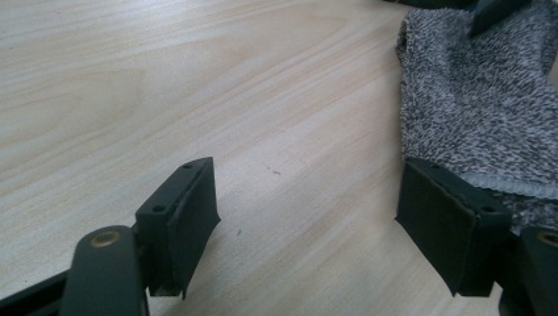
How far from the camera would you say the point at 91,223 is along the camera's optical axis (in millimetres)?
108

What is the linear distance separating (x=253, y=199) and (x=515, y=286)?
90mm

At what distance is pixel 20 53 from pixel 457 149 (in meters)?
0.193

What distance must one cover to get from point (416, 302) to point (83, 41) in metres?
0.199

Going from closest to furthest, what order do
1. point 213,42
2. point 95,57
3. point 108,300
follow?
point 108,300
point 95,57
point 213,42

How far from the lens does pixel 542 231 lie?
63mm

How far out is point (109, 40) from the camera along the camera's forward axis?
0.481ft

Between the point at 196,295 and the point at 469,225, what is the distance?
91 millimetres

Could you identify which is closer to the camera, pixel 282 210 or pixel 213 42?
pixel 282 210

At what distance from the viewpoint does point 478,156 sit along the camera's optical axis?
0.103 meters

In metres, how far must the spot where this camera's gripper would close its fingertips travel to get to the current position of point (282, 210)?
0.021

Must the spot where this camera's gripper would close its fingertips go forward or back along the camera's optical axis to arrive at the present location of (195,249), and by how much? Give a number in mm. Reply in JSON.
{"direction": "back", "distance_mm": 33}

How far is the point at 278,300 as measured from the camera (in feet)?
0.361

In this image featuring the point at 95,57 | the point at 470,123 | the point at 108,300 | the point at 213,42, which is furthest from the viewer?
the point at 213,42

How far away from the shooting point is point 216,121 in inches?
5.45

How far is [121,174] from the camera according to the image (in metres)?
0.118

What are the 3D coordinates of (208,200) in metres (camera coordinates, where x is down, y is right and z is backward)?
(0.014, -0.023, -0.091)

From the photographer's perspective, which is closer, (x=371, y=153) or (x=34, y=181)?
(x=34, y=181)

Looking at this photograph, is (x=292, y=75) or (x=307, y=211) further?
(x=292, y=75)

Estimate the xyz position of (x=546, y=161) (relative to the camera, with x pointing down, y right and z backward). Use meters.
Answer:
(0.001, 0.101, -0.108)

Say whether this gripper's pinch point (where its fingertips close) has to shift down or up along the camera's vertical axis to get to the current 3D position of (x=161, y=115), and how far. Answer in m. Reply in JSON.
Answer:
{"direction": "up", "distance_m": 0.028}

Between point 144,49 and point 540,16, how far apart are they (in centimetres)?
21.2

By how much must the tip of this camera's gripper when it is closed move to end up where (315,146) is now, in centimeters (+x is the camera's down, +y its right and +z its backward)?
(-1.3, 0.8, -3.0)

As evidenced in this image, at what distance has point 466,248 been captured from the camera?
0.066 meters

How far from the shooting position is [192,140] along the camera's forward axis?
0.432 ft

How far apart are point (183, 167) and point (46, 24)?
12.5 centimetres

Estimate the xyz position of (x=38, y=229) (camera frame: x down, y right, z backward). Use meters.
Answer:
(0.026, -0.088, -0.104)
